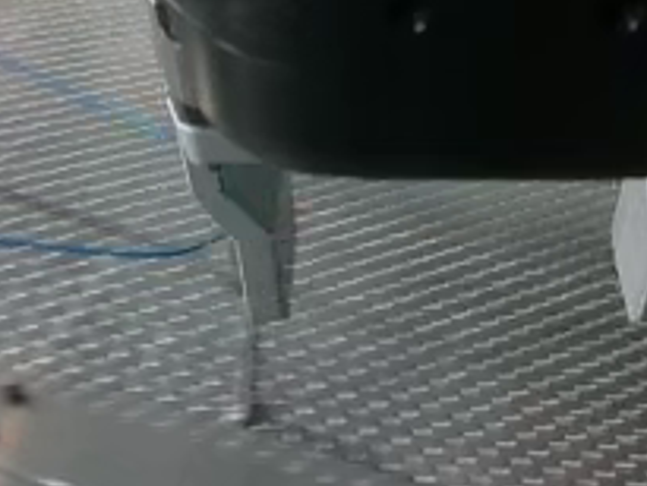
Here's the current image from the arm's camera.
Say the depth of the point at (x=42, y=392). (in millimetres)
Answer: 567 millimetres
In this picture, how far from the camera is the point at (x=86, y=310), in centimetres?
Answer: 62 centimetres
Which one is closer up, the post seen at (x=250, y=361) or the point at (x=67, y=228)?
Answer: the post seen at (x=250, y=361)
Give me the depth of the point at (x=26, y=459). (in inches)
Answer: 21 inches
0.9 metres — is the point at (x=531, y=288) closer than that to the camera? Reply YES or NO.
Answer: YES
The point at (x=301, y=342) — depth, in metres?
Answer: 0.61 metres
